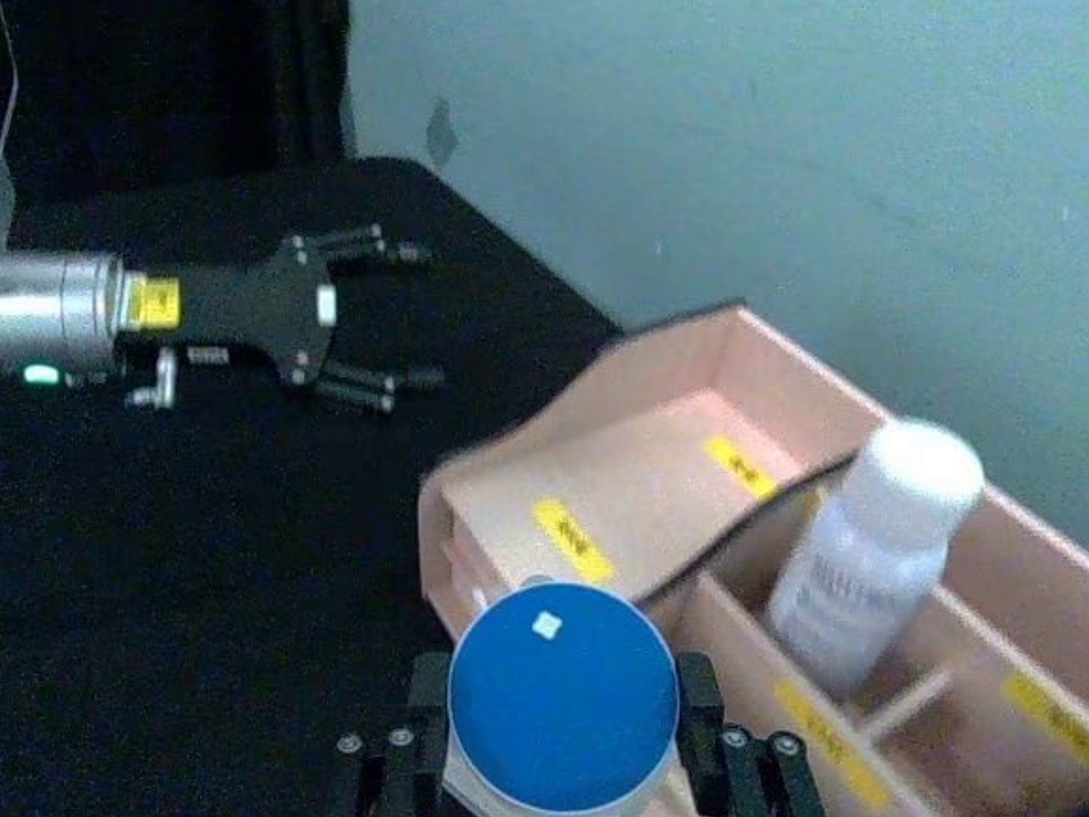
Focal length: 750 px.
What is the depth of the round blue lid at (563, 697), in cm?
15.2
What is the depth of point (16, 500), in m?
0.424
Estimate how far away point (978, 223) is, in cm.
36.0
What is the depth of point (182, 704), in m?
0.344
